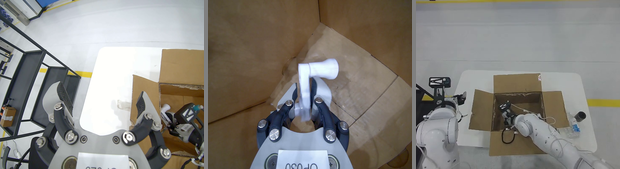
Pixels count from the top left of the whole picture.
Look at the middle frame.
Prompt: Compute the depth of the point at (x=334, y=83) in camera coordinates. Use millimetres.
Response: 145 millimetres.

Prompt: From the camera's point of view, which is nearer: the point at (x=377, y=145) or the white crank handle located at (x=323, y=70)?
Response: The white crank handle located at (x=323, y=70).

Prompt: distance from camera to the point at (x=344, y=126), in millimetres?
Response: 67 millimetres.

